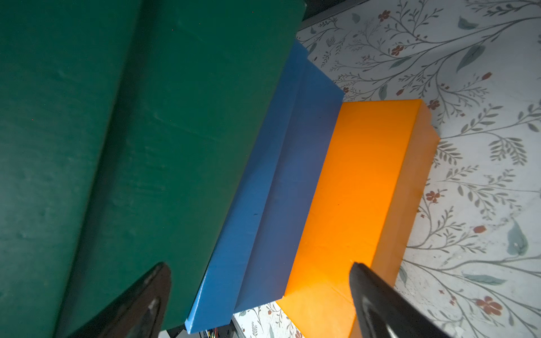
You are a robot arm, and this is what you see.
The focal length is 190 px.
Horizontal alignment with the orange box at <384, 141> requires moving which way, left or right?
right
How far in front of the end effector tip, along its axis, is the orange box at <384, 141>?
4.4 in
